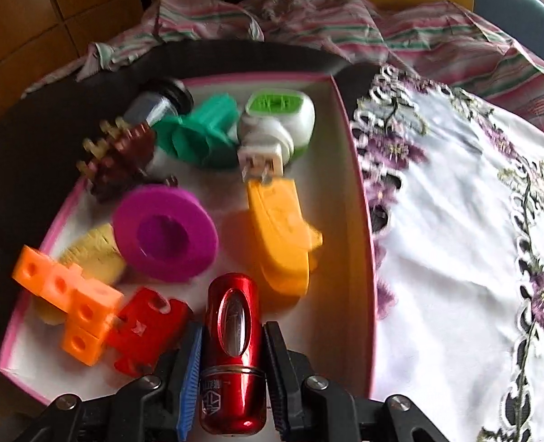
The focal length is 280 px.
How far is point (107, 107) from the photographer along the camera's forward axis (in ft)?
1.062

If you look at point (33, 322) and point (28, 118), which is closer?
point (33, 322)

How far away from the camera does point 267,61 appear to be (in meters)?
0.370

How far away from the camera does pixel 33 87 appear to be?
1.802ft

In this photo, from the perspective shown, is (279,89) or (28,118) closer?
(279,89)

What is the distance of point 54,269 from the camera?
10.3 centimetres

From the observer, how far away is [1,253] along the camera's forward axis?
0.175 m

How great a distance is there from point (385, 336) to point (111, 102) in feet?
1.410

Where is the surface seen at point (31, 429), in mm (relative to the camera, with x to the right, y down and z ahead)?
(-61, 53, 35)

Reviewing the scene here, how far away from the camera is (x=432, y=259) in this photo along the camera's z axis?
0.520 feet

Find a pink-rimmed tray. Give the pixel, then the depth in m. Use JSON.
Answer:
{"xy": [363, 228], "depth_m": 0.135}

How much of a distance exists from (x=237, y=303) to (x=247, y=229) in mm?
68

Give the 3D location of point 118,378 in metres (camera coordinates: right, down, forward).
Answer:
(-0.079, 0.082, 0.112)

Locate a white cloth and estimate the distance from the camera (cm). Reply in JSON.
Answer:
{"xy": [465, 255], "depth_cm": 16.1}

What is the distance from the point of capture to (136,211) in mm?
125

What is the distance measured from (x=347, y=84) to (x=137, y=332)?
33.3 cm

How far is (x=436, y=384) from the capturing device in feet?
0.368

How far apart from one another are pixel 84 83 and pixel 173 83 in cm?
40.8

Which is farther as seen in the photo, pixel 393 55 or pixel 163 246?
pixel 393 55
